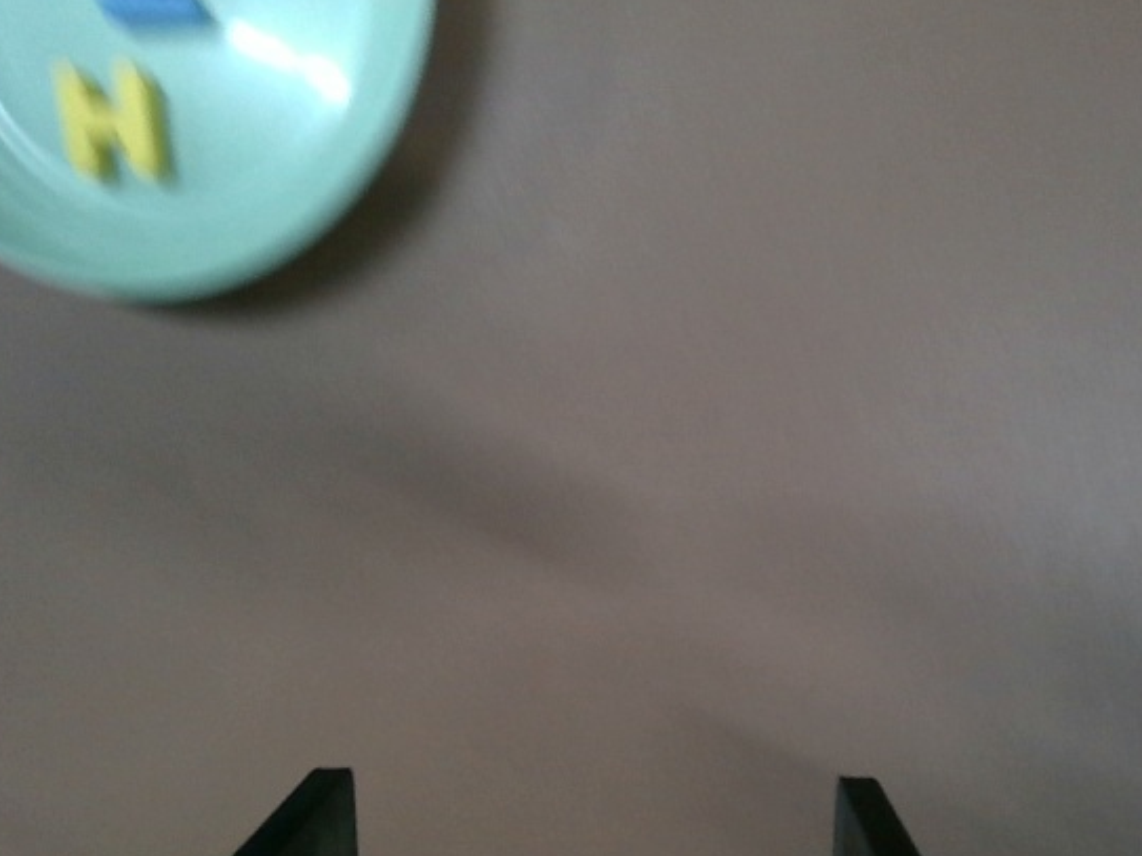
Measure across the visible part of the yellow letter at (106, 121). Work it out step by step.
Real size ≈ 3.4 cm
Opposite edges: (61, 125), (163, 117)
Size in pixels = √((163 - 61)² + (125 - 117)²) = 102 px
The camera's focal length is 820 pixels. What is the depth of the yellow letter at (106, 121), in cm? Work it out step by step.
Depth = focal length · real size / size in pixels = 820 · 3.4 / 102 = 27.3 cm
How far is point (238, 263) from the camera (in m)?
0.248
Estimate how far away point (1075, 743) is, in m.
0.286
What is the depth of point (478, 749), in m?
0.303
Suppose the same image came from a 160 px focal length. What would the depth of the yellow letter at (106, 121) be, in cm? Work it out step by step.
Depth = focal length · real size / size in pixels = 160 · 3.4 / 102 = 5.3 cm
